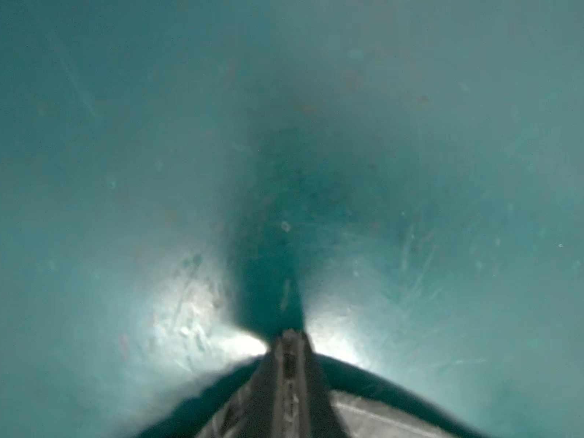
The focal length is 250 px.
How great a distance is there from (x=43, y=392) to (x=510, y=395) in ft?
0.643

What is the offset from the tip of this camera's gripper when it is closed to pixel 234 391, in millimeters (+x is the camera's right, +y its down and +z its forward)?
(-22, 18, 8)

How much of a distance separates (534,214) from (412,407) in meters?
0.089

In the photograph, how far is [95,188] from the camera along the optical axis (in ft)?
0.267

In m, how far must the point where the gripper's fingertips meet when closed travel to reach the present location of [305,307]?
0.018

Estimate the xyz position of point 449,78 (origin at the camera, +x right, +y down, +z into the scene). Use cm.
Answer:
(5.1, -4.2, 7.8)

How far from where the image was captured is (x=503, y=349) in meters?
0.104

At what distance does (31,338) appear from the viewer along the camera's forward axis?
9.3 centimetres

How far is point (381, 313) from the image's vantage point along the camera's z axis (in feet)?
0.319

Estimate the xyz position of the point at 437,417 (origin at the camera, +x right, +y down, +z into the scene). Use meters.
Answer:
(0.064, 0.082, 0.111)

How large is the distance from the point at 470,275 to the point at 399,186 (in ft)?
0.147

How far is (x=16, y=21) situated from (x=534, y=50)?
0.519 ft

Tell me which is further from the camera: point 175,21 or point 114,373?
point 114,373

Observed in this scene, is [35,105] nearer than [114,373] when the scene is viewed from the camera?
Yes

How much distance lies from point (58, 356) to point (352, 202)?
12.5cm

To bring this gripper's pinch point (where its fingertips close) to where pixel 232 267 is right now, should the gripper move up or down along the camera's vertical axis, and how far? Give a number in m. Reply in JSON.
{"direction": "up", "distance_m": 0.032}

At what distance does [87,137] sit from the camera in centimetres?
7.7

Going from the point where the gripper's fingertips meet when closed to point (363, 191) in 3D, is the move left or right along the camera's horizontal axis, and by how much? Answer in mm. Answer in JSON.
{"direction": "right", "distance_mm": 26}

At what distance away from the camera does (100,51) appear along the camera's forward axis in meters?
0.072

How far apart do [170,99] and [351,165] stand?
62mm

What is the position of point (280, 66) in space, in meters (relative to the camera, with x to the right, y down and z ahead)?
(-0.003, -0.044, 0.075)

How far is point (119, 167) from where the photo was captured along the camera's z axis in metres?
0.080

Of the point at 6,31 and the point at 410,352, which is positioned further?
the point at 410,352

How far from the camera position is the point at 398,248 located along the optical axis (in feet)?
0.299

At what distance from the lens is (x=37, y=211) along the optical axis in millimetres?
82
